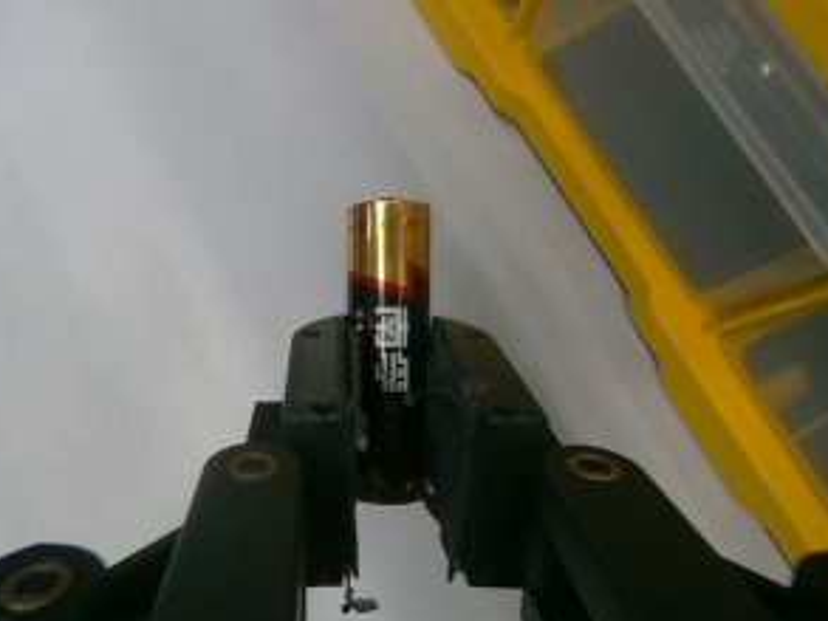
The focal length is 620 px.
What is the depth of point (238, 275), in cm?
23.0
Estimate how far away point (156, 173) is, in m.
0.238
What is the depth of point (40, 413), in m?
0.221
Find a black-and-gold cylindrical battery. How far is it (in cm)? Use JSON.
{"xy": [388, 221], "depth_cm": 8.6}
